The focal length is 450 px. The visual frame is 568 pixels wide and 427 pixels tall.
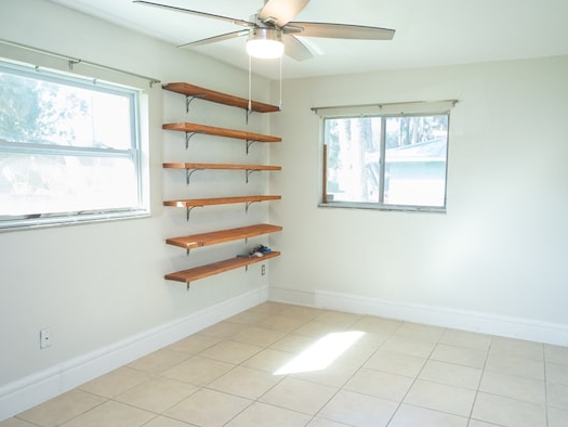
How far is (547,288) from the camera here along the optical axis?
365cm

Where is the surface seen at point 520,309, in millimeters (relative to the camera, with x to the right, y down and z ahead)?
(2022, 817, 3756)

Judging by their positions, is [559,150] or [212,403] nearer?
[212,403]

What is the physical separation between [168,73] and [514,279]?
3.30m

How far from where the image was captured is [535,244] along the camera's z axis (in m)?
3.67

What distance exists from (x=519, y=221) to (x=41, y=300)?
3579 mm

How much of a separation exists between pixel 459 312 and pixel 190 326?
2.38 meters

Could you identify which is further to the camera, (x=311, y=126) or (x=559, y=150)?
(x=311, y=126)

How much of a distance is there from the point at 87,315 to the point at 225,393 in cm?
104

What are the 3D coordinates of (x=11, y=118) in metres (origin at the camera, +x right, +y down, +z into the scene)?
(-1.51, -0.52, 2.56)

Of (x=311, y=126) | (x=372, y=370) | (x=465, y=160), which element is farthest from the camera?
(x=311, y=126)

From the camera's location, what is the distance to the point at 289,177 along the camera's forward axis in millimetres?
4758

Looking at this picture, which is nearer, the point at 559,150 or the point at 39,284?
the point at 39,284

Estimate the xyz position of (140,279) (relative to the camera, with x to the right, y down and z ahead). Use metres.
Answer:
(-1.06, 0.48, 3.36)

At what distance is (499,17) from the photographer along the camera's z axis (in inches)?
108

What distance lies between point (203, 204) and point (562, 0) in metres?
2.68

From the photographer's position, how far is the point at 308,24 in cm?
227

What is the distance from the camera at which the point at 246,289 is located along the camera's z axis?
462cm

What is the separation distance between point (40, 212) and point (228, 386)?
1578 millimetres

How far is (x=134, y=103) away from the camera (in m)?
3.33

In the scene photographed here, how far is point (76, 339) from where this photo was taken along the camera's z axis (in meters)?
2.92

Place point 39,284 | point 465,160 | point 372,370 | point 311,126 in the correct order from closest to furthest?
1. point 39,284
2. point 372,370
3. point 465,160
4. point 311,126

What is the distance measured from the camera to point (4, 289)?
98.9 inches
